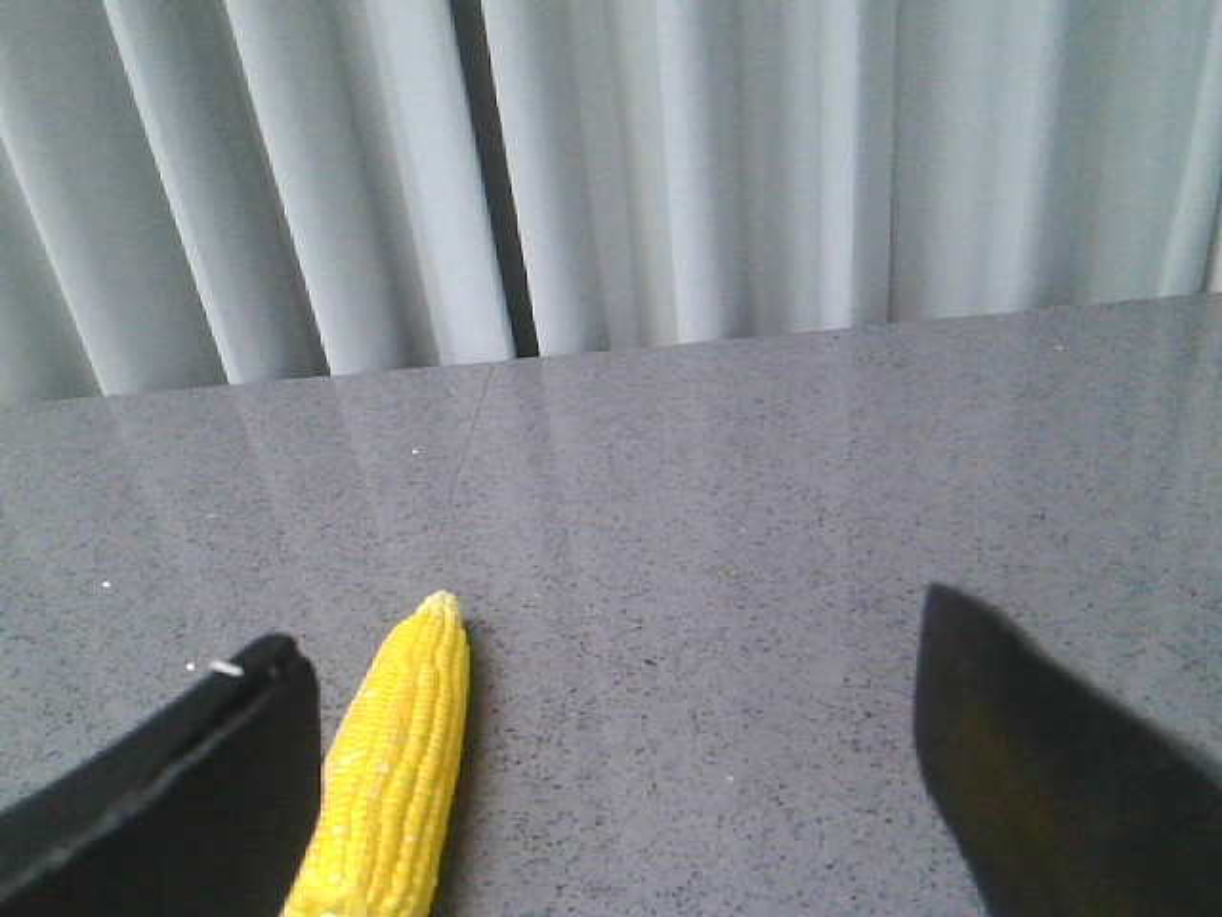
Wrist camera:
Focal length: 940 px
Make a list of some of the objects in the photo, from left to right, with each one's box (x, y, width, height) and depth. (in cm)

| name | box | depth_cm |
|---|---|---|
| white vertical blind | [0, 0, 1222, 401] | 71.4 |
| yellow corn cob | [284, 592, 186, 325] | 31.8 |

